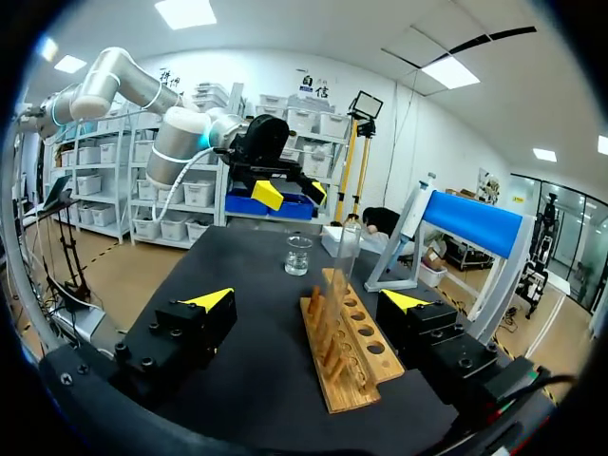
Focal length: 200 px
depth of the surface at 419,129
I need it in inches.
Depth: 98.3 in.
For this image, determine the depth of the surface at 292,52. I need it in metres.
Roughly 1.913 m from the viewpoint.
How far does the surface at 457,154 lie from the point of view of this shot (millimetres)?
Close to 2728 mm.
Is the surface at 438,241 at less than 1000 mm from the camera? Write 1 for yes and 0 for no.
0
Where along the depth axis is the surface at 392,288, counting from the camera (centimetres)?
I'd estimate 46.7 cm.
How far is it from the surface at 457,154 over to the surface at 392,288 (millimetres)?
3634 mm or so.
